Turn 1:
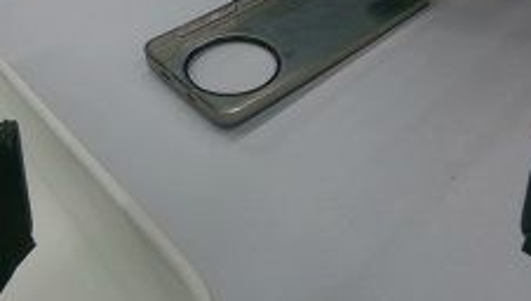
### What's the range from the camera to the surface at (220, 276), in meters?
approx. 0.202 m

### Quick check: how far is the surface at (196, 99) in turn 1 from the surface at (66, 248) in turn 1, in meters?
approx. 0.098 m

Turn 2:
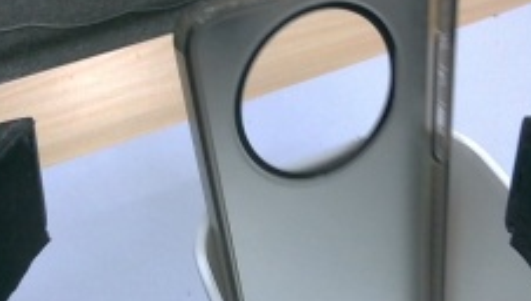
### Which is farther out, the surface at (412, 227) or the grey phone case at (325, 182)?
the surface at (412, 227)

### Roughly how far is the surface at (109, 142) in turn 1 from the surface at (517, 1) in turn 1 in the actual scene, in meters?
approx. 0.256 m

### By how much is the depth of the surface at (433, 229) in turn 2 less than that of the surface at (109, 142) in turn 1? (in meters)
0.066 m

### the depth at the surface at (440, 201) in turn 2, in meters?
approx. 0.178 m

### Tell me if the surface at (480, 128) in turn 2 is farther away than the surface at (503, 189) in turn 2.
yes

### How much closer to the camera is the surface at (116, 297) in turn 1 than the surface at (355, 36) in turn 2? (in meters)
0.171 m

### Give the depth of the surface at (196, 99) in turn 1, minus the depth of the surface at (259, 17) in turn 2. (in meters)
0.148 m

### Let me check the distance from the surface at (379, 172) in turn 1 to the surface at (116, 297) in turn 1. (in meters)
approx. 0.123 m

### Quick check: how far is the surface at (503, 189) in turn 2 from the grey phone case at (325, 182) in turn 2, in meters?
approx. 0.054 m

